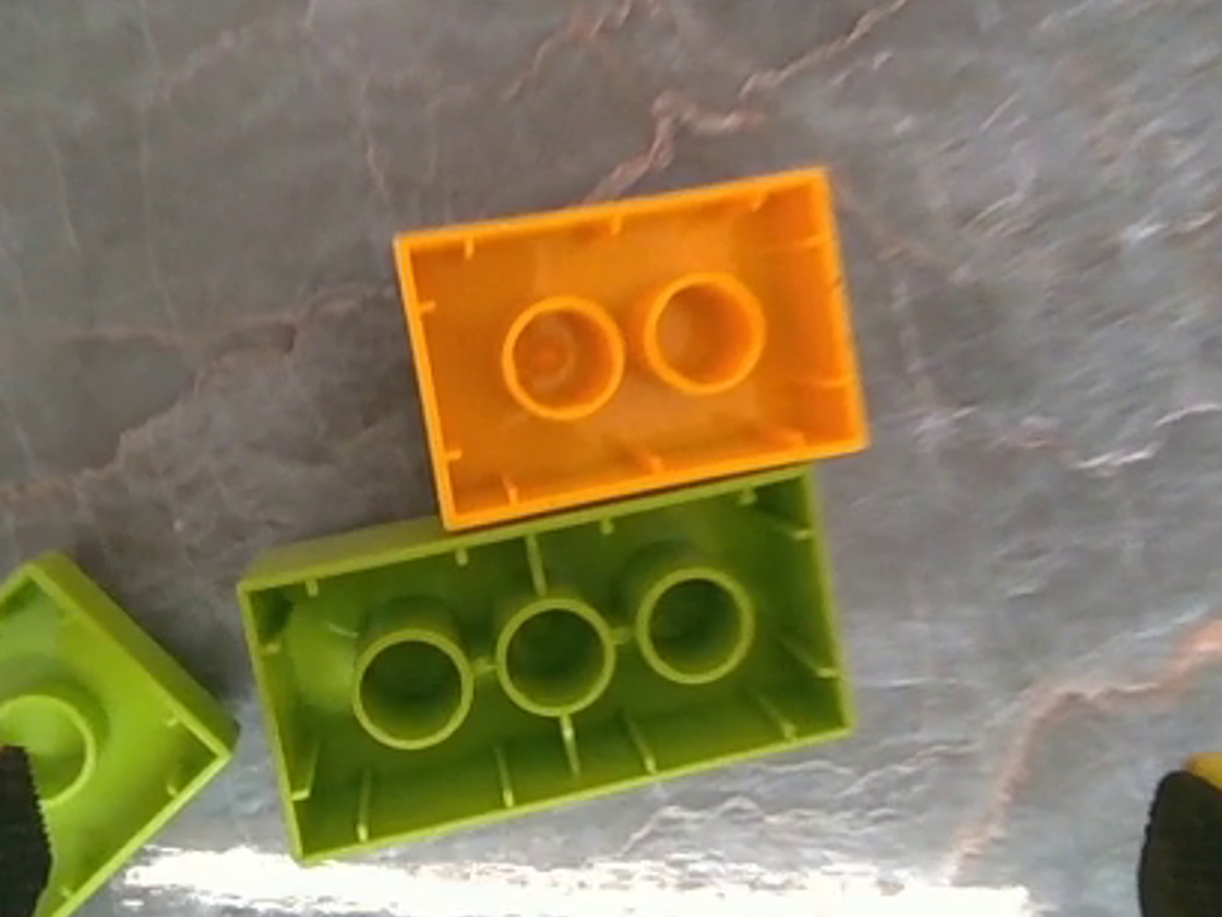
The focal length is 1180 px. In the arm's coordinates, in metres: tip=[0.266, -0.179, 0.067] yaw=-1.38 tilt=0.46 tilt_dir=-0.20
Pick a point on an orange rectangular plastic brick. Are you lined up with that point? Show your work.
Orange rectangular plastic brick: at (630, 346)
Going straight down, the gripper lands at: (534, 678)
Gap right in the image ≈ 0.012 m
Gap up in the image ≈ 0.036 m
Image right, in the arm's axes = (cos(yaw), sin(yaw)) = (cos(-1.38), sin(-1.38)) = (0.190, -0.982)
Image up, in the arm's axes = (-sin(yaw), cos(yaw)) = (0.982, 0.190)
Move = gap right × image right + gap up × image up = 0.012 × (0.190, -0.982) + 0.036 × (0.982, 0.190) = (0.038, -0.005) m
Target = tip + move = (0.266, -0.179) + (0.038, -0.005) = (0.304, -0.184) m
Distance to move = √(0.038² + (-0.005)²) = 0.038 m
Lined up (within 0.02 m)? 0.038 ≥ 0.02, so no
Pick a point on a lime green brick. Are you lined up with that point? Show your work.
Lime green brick: at (546, 663)
Going straight down, the gripper lands at: (534, 678)
Gap right in the image ≈ 0.002 m
Gap up in the image ≈ 0.001 m
Image right, in the arm's axes = (cos(yaw), sin(yaw)) = (cos(-1.38), sin(-1.38)) = (0.190, -0.982)
Image up, in the arm's axes = (-sin(yaw), cos(yaw)) = (0.982, 0.190)
Move = gap right × image right + gap up × image up = 0.002 × (0.190, -0.982) + 0.001 × (0.982, 0.190) = (0.001, -0.002) m
Target = tip + move = (0.266, -0.179) + (0.001, -0.002) = (0.267, -0.181) m
Distance to move = √(0.001² + (-0.002)²) = 0.002 m
Lined up (within 0.02 m)? 0.002 < 0.02, so yes
